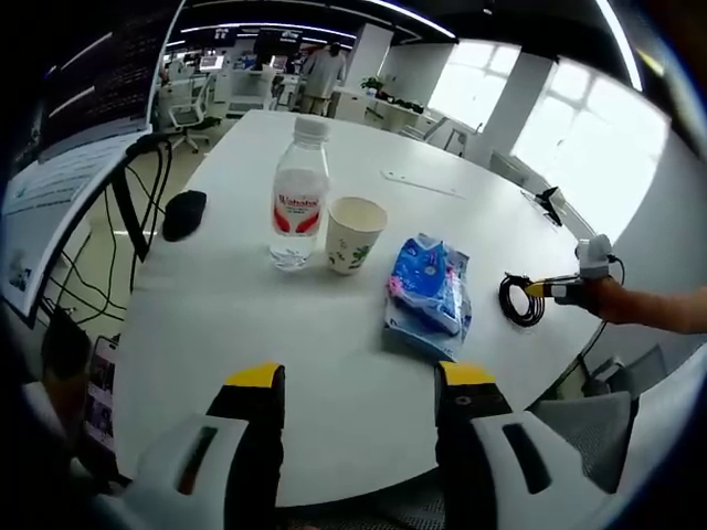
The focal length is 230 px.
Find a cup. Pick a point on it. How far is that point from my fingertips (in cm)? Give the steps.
Where the fingertips would meet: pixel (356, 354), depth ≈ 12.4 cm
Cup: pixel (357, 220), depth ≈ 29.1 cm
Forward = object depth - fingertip depth = 29.1 - 12.4 = 16.7 cm
Right of the fingertips ≈ -0.2 cm
Down from the fingertips ≈ -10.6 cm
Distance = sqrt(forward^2 + right^2 + down^2) = sqrt(16.7^2 + (-0.2)^2 + (-10.6)^2) = 19.8 cm
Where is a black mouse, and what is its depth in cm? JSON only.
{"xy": [185, 209], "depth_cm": 25.6}
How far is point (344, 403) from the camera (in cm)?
19.3
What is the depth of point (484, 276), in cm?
40.4
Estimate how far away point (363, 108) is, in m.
2.72
